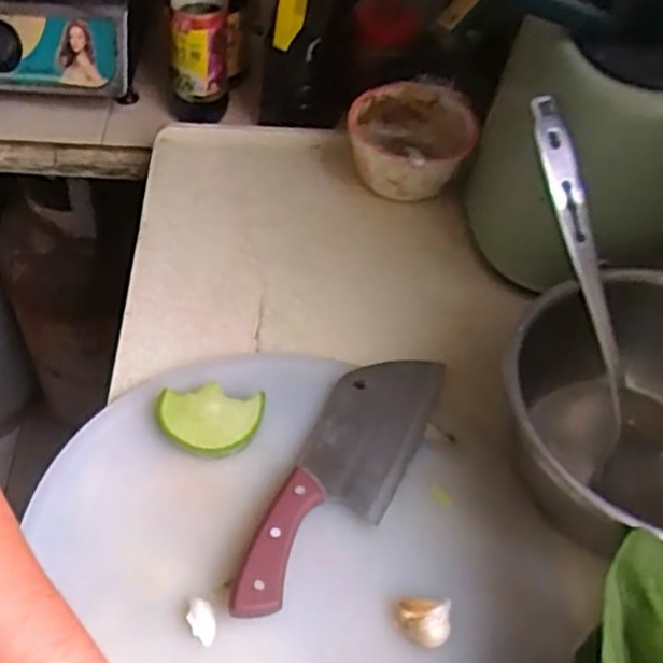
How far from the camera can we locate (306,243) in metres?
0.74

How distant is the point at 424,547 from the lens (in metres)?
0.53

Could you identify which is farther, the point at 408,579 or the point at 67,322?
the point at 67,322

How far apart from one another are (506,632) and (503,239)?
0.44m

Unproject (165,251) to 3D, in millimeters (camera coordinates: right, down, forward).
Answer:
(-162, -76, 706)

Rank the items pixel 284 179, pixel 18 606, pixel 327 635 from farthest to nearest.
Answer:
pixel 284 179 → pixel 327 635 → pixel 18 606

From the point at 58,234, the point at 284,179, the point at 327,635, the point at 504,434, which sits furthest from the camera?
the point at 58,234

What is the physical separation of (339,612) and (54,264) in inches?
31.04

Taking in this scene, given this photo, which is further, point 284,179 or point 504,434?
point 284,179

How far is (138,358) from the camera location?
0.61 meters

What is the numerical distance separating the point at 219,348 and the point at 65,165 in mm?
387

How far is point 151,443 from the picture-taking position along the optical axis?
55.6cm

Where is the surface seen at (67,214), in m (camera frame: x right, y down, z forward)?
(-0.376, -0.164, 1.025)

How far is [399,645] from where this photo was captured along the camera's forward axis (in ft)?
1.58

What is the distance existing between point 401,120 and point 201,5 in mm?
267

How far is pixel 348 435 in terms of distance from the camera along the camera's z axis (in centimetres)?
57.2

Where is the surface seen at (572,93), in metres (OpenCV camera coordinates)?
(0.175, -0.174, 0.612)

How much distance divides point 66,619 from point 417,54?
699mm

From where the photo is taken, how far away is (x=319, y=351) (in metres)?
0.64

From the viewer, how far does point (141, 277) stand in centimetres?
68.0

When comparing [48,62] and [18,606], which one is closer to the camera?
[18,606]

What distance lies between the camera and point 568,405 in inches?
25.58

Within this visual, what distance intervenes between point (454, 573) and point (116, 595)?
239 mm
